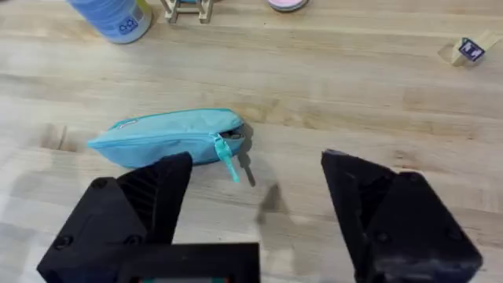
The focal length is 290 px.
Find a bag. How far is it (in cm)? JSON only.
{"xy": [169, 137], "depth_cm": 38.7}
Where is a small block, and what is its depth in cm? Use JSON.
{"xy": [468, 49], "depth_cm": 41.1}
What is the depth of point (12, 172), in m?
0.52
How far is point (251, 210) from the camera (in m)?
0.44
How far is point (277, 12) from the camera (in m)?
0.53
